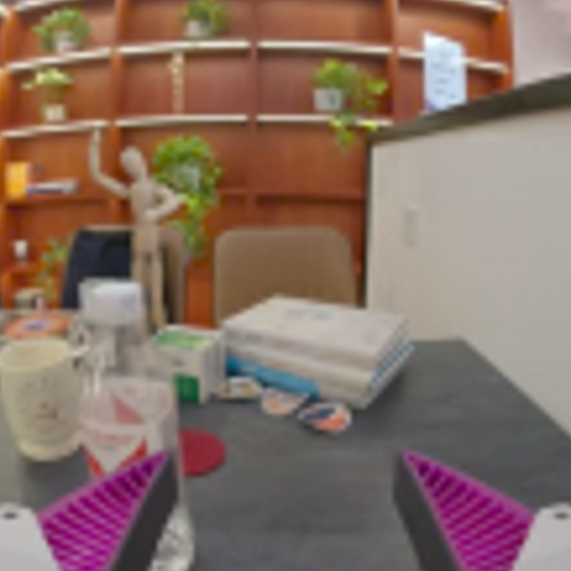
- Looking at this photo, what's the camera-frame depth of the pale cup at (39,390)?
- around 402 millimetres
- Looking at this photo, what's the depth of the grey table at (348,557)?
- around 319 millimetres
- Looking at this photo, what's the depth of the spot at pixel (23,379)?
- around 393 millimetres
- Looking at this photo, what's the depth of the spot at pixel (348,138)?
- around 2507 millimetres
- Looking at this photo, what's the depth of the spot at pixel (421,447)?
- around 475 millimetres
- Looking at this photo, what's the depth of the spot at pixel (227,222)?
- around 2659 millimetres
